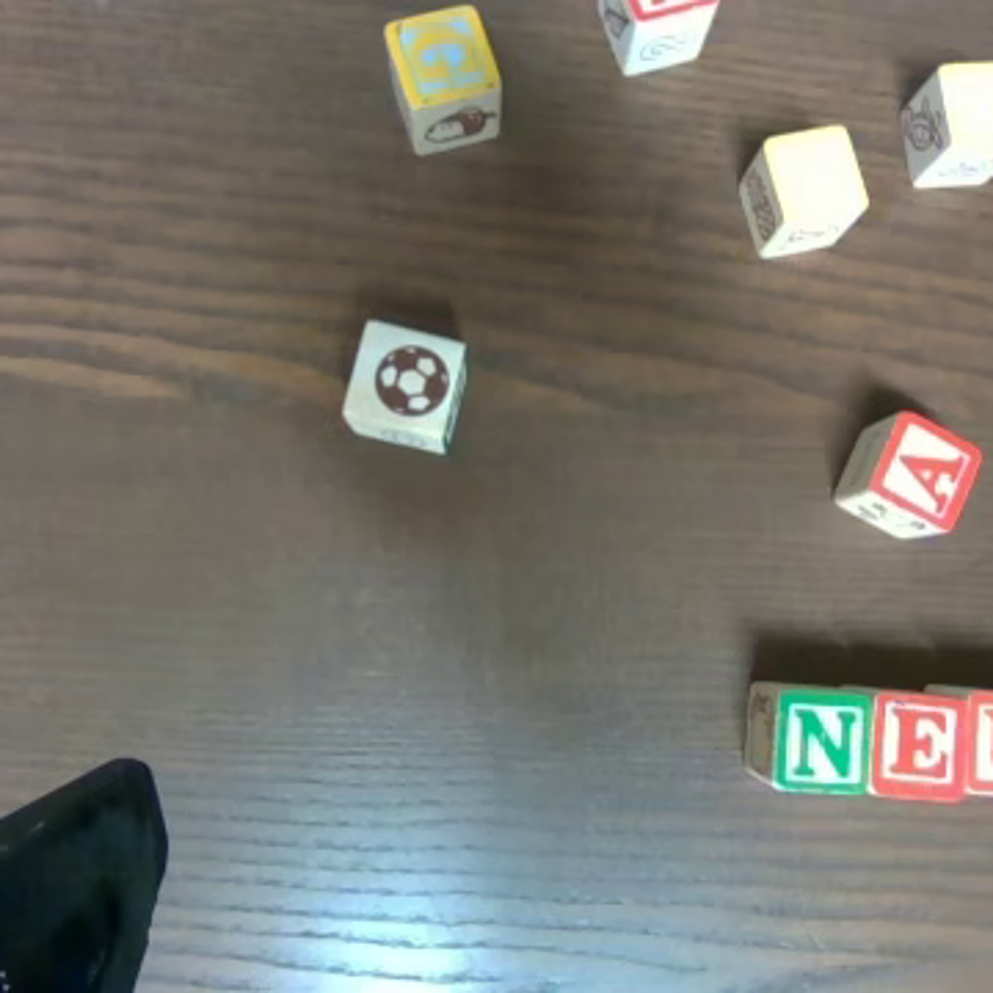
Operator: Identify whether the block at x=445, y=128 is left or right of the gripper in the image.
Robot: Left.
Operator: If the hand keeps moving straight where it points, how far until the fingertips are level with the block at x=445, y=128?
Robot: 24.4 centimeters.
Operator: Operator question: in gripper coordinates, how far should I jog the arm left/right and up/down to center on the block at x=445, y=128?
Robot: Left 4.7 centimeters, up 5.2 centimeters.
